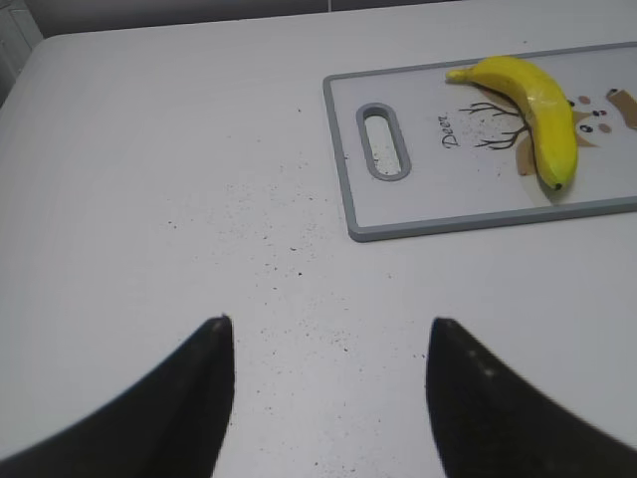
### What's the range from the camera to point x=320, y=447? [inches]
12 inches

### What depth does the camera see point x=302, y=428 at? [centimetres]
32 centimetres

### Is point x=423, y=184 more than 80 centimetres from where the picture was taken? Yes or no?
no

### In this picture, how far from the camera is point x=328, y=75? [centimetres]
56 centimetres

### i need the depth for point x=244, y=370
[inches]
14 inches

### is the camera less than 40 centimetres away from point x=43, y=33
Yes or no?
no

